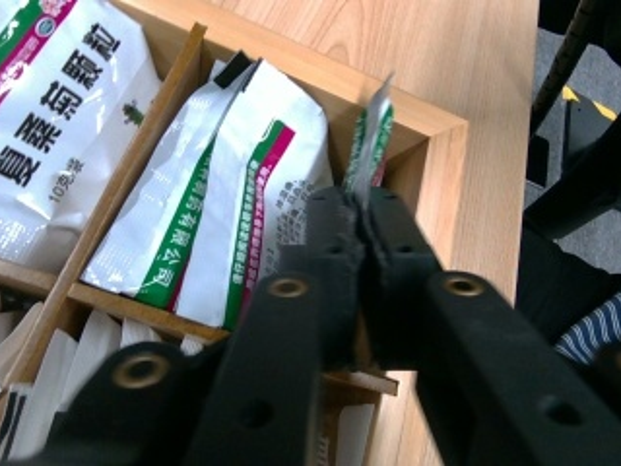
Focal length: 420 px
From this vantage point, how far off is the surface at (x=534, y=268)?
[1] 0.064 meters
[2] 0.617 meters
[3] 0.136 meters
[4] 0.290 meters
[4] 0.290 meters

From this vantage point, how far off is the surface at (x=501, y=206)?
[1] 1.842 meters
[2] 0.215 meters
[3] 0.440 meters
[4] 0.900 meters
[2] 0.215 meters

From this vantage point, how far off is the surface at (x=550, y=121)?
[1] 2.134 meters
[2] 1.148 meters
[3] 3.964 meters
[2] 1.148 meters

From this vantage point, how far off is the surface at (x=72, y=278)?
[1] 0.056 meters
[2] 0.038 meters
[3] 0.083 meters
[3] 0.083 meters

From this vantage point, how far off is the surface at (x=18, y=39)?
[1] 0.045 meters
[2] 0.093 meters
[2] 0.093 meters

